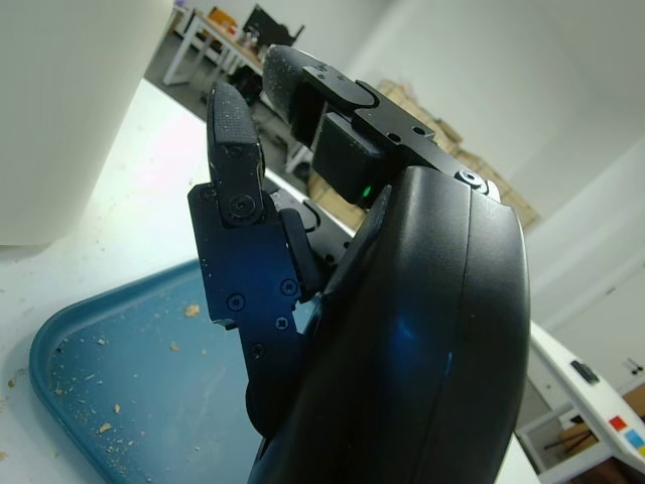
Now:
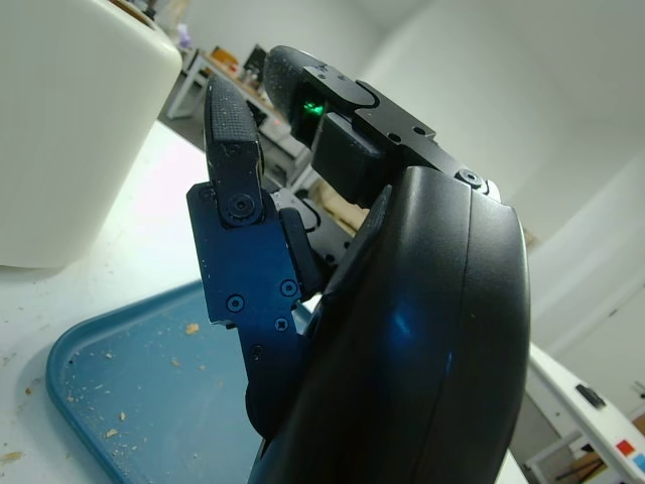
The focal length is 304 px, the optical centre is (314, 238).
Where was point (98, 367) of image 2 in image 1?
[89, 355]
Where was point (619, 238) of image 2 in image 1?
[623, 217]
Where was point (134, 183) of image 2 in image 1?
[127, 151]
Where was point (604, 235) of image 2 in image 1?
[608, 213]
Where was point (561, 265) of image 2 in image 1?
[563, 243]
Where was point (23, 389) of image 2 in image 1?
[5, 382]
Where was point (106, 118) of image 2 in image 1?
[84, 70]
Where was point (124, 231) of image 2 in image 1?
[116, 204]
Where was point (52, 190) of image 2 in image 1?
[27, 157]
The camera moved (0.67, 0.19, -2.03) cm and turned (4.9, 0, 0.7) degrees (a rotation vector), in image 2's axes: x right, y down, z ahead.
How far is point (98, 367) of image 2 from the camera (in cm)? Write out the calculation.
In image 1: (89, 355)
Lens distortion: small
With the camera's turn undone = (89, 355) rotated by (-4.9, 0, -0.7) degrees = (82, 389)
Parallax in y = 389 - 367 = 22 px
Pixels from centre = 389 - 238 = 151 px
Depth = (focal length * move down - pixels from centre * move ahead) / parallax = (304 * 0.19 - 151 * (-2.03)) / 22 = (57.76 - (-306.53)) / 22 = 364.29 / 22 = 16.6 cm
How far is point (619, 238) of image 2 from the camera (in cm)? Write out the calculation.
In image 1: (623, 217)
Lens distortion: too large to triangulate
Estimated depth ~ 253.8 cm
